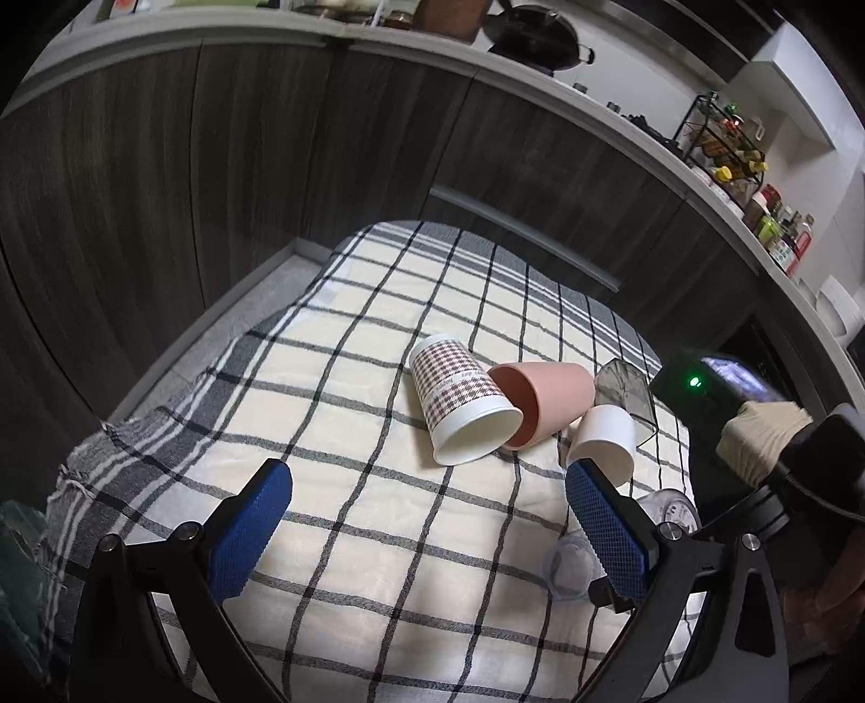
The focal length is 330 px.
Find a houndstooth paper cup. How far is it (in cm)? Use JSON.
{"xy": [470, 418], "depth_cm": 22.1}
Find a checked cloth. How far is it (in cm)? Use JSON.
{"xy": [398, 582], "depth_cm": 19.3}
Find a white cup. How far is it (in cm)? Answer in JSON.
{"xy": [605, 435], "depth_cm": 26.3}
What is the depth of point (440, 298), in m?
0.399
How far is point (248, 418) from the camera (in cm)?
23.0
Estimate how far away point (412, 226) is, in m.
0.496
